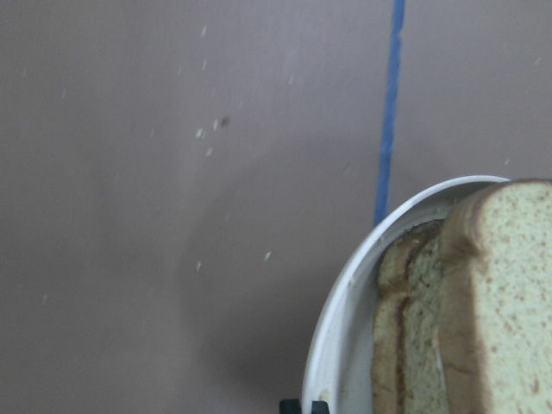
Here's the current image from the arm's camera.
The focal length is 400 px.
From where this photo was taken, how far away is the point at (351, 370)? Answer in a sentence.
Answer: The point at (351, 370) sits about 17.7 cm away.
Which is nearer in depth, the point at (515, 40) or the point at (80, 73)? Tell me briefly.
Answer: The point at (80, 73), by the look of it.
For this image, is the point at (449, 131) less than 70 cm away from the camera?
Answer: Yes
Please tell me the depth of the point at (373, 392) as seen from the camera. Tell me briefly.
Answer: Close to 17.5 cm.
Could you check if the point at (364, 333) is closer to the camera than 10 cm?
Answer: No
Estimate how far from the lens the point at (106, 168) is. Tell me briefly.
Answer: Maybe 20.5 cm.
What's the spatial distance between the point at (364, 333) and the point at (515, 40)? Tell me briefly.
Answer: Just about 28.9 cm.
